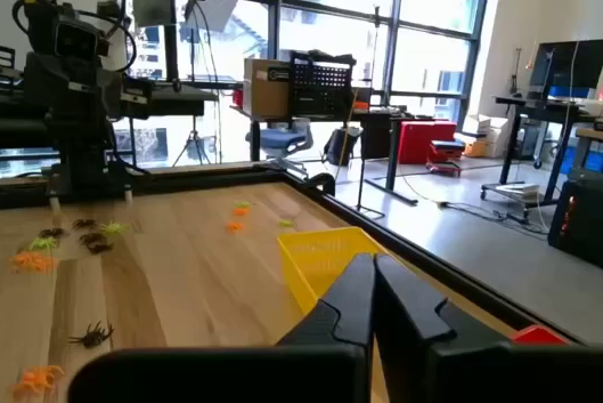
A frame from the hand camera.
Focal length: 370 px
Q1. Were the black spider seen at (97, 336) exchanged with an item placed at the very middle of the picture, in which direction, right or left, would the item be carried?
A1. left

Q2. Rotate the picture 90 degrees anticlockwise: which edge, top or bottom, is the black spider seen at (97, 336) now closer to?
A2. bottom

